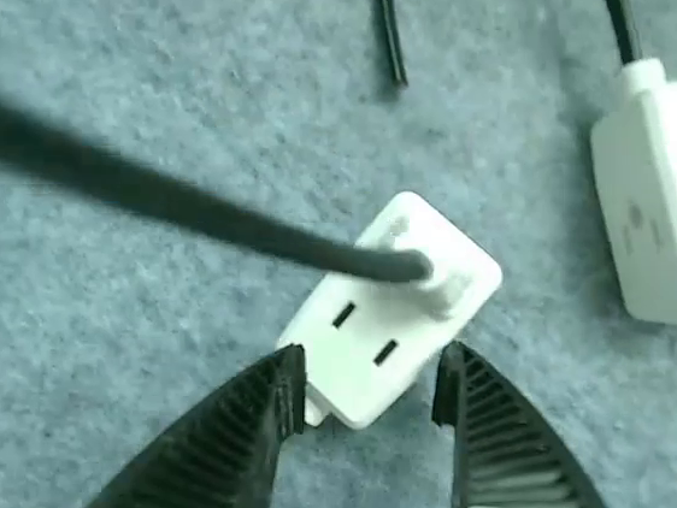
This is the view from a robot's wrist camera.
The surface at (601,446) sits 13.1 centimetres from the camera.
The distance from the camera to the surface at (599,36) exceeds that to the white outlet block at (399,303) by 2.1 centimetres.
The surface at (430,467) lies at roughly 13.3 centimetres from the camera.
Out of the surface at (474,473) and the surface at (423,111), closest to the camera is the surface at (474,473).
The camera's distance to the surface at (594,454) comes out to 13.1 centimetres.
